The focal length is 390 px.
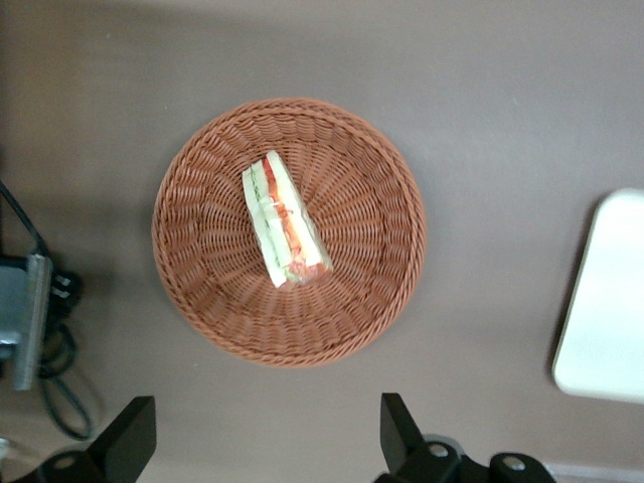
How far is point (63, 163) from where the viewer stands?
448mm

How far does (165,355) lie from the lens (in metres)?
0.495

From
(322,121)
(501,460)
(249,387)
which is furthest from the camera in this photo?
(249,387)

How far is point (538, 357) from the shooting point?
509 millimetres

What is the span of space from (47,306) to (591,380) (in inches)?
26.82

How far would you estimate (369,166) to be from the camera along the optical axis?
16.94 inches

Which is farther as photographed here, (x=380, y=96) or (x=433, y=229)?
(x=433, y=229)

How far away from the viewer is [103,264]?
471 mm

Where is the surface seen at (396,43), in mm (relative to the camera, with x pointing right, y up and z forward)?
(81, 227, 434)

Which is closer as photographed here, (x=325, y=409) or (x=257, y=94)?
(x=257, y=94)

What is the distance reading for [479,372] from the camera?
51.1 centimetres

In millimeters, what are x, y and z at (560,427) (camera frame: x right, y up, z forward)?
(322, -246, 529)

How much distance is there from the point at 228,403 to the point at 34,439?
0.850 ft

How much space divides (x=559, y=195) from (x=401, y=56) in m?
0.252

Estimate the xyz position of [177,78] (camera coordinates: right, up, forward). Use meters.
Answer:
(-0.165, 0.188, 0.435)

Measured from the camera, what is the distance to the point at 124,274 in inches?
18.65

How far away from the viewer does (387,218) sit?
452mm

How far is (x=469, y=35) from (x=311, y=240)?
0.299 metres

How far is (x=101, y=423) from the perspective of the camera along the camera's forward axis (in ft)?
1.674

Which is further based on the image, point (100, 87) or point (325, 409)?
point (325, 409)

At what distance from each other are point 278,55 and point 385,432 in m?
0.412

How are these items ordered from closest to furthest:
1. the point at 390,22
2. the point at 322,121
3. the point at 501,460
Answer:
1. the point at 501,460
2. the point at 322,121
3. the point at 390,22

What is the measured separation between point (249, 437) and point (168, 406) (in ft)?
0.373
